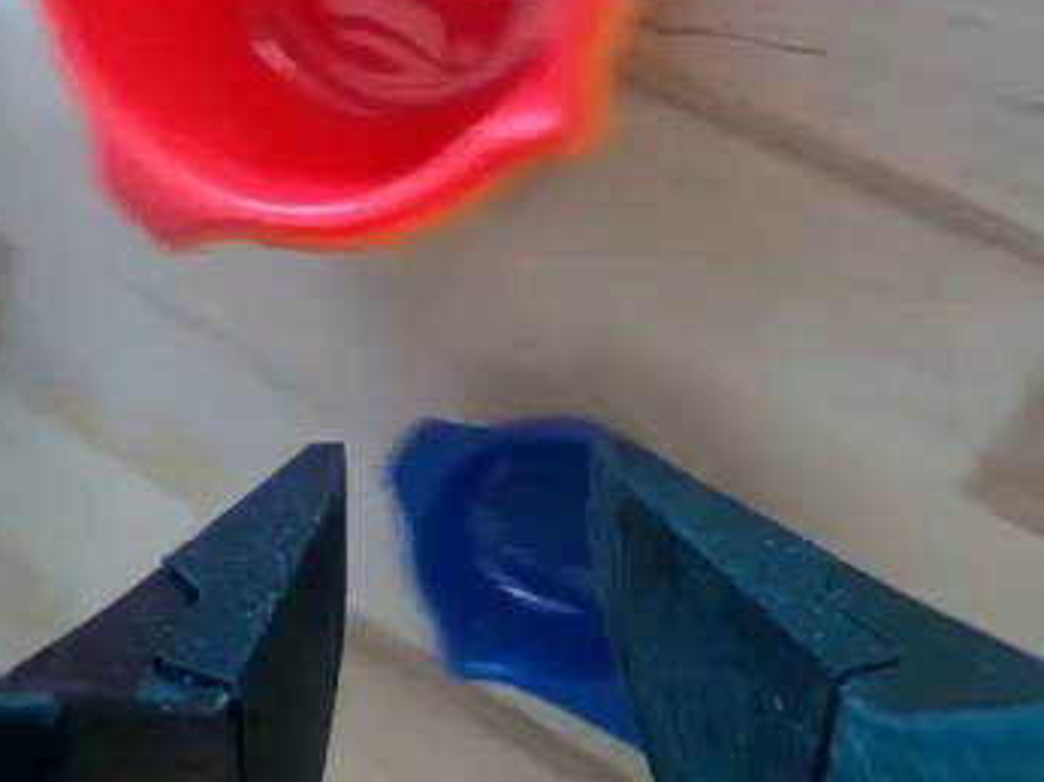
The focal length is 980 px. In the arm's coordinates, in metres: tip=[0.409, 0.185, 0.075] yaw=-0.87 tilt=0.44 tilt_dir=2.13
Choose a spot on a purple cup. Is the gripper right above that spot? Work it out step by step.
Purple cup: at (502, 535)
Where the gripper would land: (633, 299)
Gap right in the picture ≈ -0.018 m
Gap up in the picture ≈ -0.044 m
Picture right, in the arm's axes = (cos(yaw), sin(yaw)) = (cos(-0.87), sin(-0.87)) = (0.645, -0.764)
Picture up, in the arm's axes = (-sin(yaw), cos(yaw)) = (0.764, 0.645)
Move = gap right × picture right + gap up × picture up = -0.018 × (0.645, -0.764) + (-0.044) × (0.764, 0.645) = (-0.045, -0.015) m
New position = tip + move = (0.409, 0.185) + (-0.045, -0.015) = (0.364, 0.170) m
Length of the move = √((-0.045)² + (-0.015)²) = 0.047 m
Lined up (within 0.02 m)? 0.047 ≥ 0.02, so no
